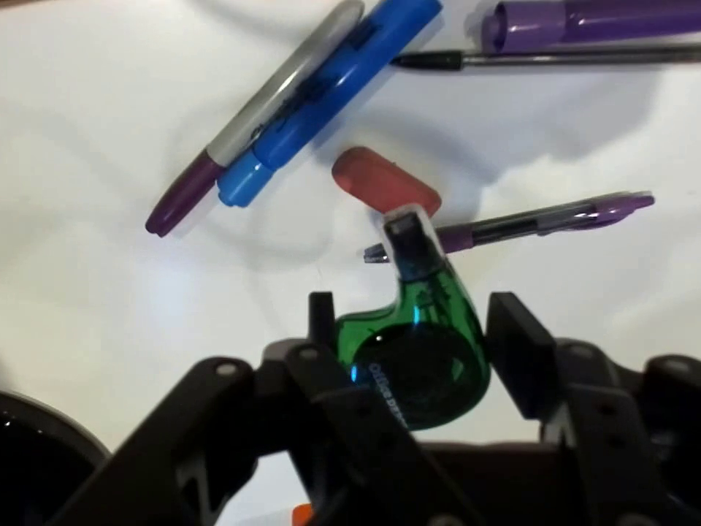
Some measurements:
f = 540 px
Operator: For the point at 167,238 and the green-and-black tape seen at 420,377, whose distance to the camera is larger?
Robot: The more distant is the point at 167,238.
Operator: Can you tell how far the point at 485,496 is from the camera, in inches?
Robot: Roughly 3.4 in from the viewpoint.
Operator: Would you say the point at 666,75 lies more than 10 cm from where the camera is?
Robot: yes
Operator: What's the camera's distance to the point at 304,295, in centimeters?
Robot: That's 29.0 cm.
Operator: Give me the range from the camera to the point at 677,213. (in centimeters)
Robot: It's roughly 28.1 cm from the lens.
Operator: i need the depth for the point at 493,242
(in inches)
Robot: It's about 11.1 in away.
